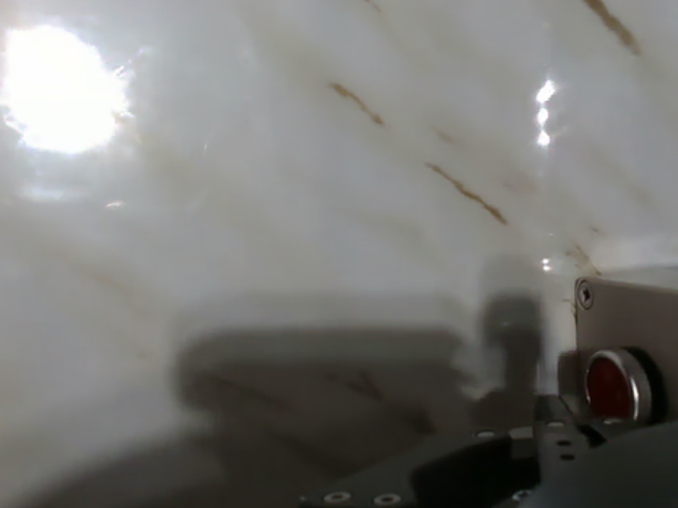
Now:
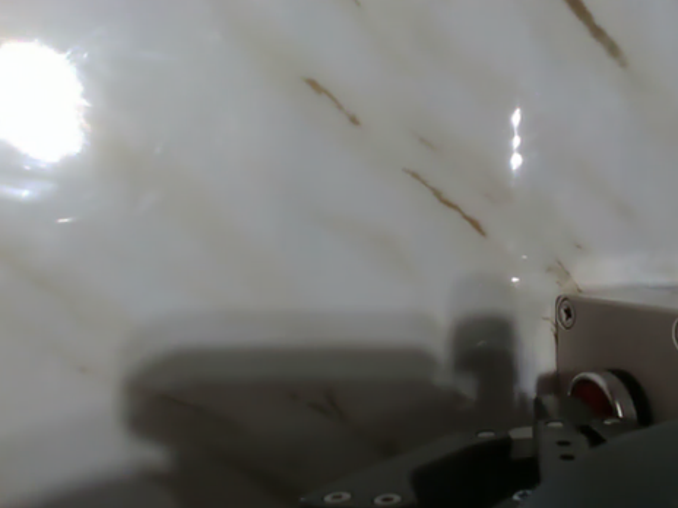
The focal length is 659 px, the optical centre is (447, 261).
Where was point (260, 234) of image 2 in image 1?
[296, 230]
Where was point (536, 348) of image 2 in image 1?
[559, 327]
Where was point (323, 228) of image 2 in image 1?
[353, 222]
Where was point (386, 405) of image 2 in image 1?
[416, 384]
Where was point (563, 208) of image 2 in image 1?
[580, 194]
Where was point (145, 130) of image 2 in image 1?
[188, 139]
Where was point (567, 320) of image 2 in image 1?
[586, 301]
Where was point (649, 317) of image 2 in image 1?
[661, 298]
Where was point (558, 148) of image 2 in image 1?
[575, 137]
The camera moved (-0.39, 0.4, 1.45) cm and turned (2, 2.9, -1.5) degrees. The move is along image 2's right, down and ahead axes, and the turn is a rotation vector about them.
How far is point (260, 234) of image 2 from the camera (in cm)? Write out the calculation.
In image 1: (296, 230)
Lens distortion: small
Without the rotation = (296, 230) rotated by (-2, -2.9, 1.5) degrees = (261, 248)
Shift in y = 248 - 234 = 14 px
Pixels from centre = 248 - 261 = -13 px
Depth = (focal length * move down - pixels from centre * move ahead) / shift = (659 * 0.4 - (-13) * 1.45) / 14 = (263.6 - (-18.85)) / 14 = 282.45 / 14 = 20.2 cm
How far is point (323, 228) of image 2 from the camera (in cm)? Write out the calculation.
In image 1: (353, 222)
Lens distortion: small
Without the rotation = (353, 222) rotated by (-2, -2.9, 1.5) degrees = (320, 242)
Shift in y = 242 - 228 = 14 px
Pixels from centre = 242 - 261 = -19 px
Depth = (focal length * move down - pixels from centre * move ahead) / shift = (659 * 0.4 - (-19) * 1.45) / 14 = (263.6 - (-27.55)) / 14 = 291.15 / 14 = 20.8 cm
